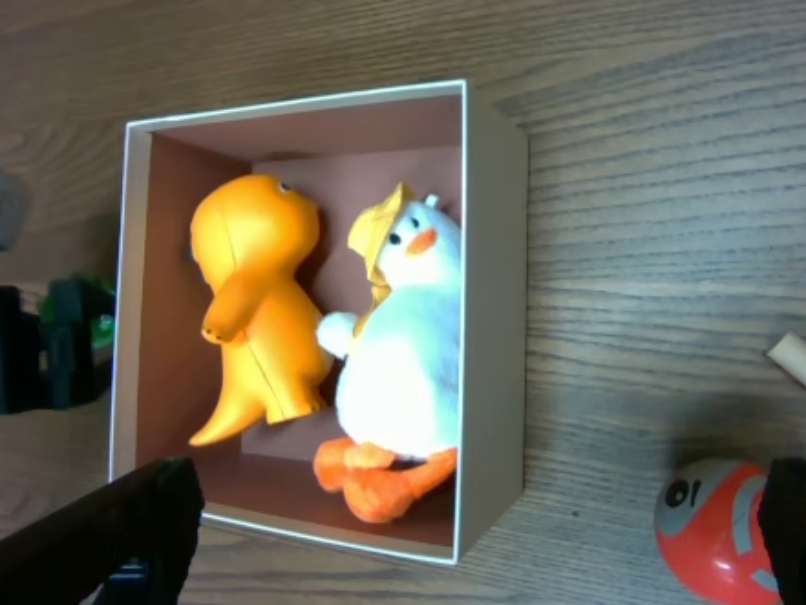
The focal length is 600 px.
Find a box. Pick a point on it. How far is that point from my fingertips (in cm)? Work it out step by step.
Where the fingertips would meet: at (470, 491), depth ≈ 9.5 cm
Box: at (344, 145), depth ≈ 33.7 cm
Forward = object depth - fingertip depth = 33.7 - 9.5 = 24.2 cm
Right of the fingertips ≈ -7.2 cm
Down from the fingertips ≈ -10.8 cm
Total distance = sqrt(forward^2 + right^2 + down^2) = sqrt(24.2^2 + (-7.2)^2 + (-10.8)^2) = 27.5 cm
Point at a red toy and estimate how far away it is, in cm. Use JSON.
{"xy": [710, 541], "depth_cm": 22.4}
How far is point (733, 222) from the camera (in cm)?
28.1
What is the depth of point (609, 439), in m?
0.297
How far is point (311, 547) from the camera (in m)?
0.356
